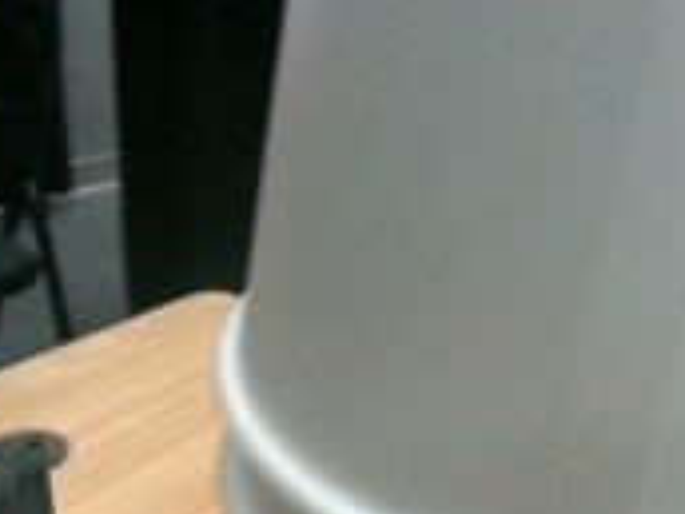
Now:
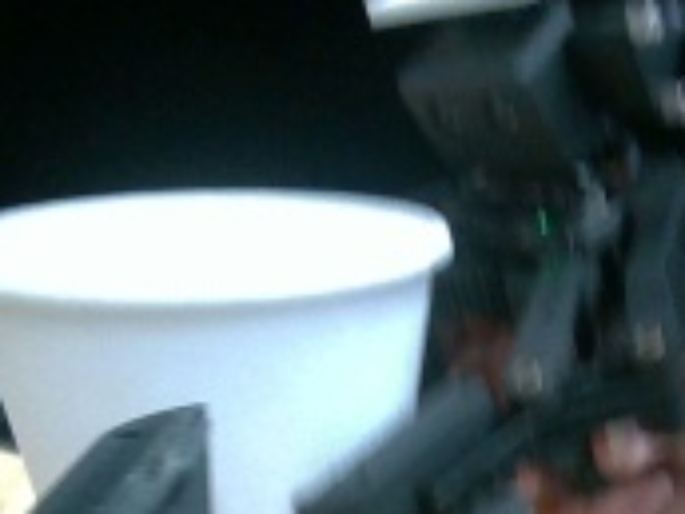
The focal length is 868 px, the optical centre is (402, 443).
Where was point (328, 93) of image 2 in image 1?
hidden
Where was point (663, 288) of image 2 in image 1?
moved
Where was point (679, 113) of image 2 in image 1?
out of view
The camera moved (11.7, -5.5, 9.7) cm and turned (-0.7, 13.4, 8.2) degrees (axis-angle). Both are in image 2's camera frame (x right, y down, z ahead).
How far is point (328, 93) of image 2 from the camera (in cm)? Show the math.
Same point in image 1: hidden, so can't triangulate
Depth by eye: about 118.2 cm
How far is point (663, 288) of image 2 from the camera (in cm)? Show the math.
Same point in image 1: it moved, so can't triangulate
Depth by eye: about 17.3 cm
